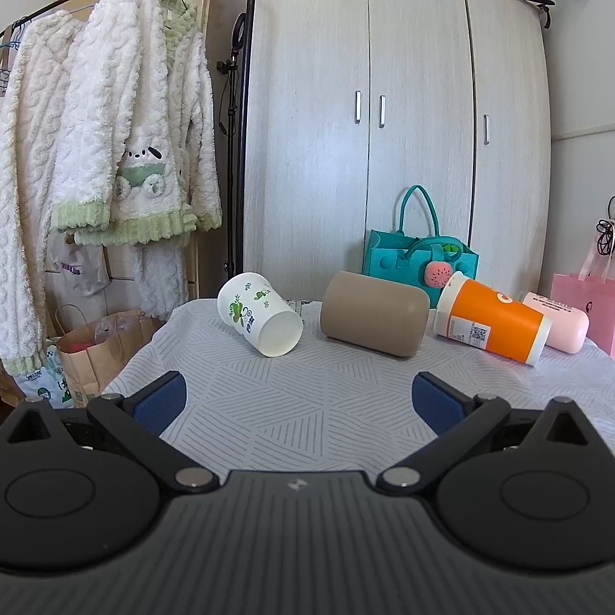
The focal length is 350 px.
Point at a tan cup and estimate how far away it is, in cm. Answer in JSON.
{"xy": [371, 312], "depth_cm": 35.1}
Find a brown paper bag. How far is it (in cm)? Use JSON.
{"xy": [92, 368], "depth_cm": 83.7}
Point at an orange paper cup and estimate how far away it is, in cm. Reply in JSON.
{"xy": [473, 314], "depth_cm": 36.2}
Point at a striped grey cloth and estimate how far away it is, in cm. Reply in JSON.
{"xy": [331, 404], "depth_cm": 27.5}
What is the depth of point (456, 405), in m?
0.10
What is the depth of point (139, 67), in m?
0.53
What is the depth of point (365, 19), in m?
0.82
